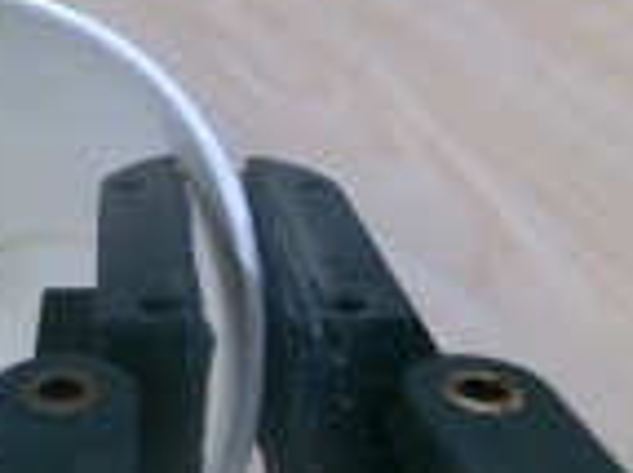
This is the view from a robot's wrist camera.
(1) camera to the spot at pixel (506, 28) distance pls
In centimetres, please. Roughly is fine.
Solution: 32 cm
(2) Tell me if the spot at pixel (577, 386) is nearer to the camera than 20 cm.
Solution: no
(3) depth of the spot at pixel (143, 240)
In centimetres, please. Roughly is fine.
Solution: 9 cm
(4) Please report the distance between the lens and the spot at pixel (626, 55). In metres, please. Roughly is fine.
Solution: 0.31 m
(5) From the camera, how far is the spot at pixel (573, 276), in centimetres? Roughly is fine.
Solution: 26 cm
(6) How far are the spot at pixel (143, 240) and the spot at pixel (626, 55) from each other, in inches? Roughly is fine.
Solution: 10 in
